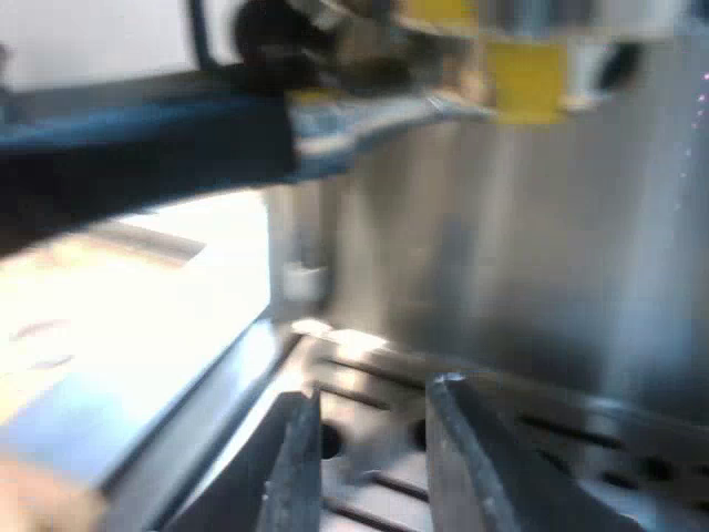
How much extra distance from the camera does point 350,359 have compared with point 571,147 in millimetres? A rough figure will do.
62 mm
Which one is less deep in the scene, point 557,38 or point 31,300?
Point 557,38
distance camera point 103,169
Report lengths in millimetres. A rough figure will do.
127 mm
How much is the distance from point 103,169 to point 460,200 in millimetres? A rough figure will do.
137 mm
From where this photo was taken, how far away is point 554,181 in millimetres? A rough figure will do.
221 mm
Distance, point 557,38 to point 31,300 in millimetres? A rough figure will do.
332 mm
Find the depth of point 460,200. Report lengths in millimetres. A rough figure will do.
237 mm
